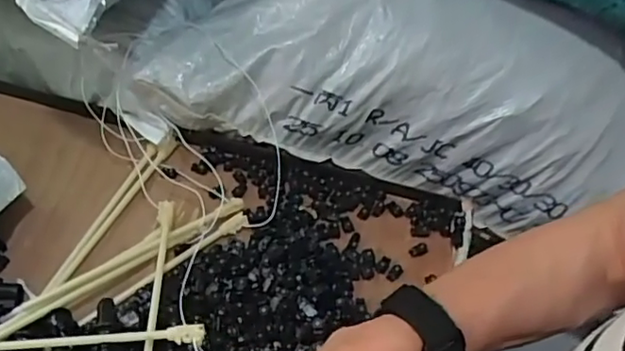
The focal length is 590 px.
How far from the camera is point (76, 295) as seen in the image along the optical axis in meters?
0.438

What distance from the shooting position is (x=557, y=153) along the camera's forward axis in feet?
1.976

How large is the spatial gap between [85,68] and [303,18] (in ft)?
0.688

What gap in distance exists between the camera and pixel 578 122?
60.0 centimetres

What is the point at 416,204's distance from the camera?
53.9 cm

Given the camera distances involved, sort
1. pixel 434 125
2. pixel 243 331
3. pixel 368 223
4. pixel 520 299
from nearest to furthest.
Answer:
pixel 520 299
pixel 243 331
pixel 368 223
pixel 434 125

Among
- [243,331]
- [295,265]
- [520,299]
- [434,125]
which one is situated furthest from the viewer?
[434,125]

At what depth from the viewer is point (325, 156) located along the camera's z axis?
60.0 centimetres

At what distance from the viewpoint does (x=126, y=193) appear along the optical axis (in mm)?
510

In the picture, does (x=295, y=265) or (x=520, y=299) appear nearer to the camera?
(x=520, y=299)

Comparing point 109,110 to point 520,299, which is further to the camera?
point 109,110

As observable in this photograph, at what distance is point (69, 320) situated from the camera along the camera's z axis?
426 millimetres

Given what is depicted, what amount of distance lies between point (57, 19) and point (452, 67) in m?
0.347

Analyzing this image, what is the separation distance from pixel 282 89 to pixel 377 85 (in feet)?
0.282

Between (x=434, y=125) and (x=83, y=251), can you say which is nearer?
(x=83, y=251)

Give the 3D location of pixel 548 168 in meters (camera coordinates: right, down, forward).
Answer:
(0.219, -0.005, 0.607)

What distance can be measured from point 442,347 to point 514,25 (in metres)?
0.346

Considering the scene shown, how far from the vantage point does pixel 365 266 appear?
49.4cm

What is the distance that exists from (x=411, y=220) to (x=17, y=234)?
340 mm

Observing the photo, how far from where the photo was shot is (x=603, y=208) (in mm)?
397

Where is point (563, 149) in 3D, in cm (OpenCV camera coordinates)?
(23.0, -2.3, 60.3)

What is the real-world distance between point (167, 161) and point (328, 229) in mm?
164

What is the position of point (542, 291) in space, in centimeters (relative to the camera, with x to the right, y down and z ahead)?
(13.3, 6.9, 37.2)
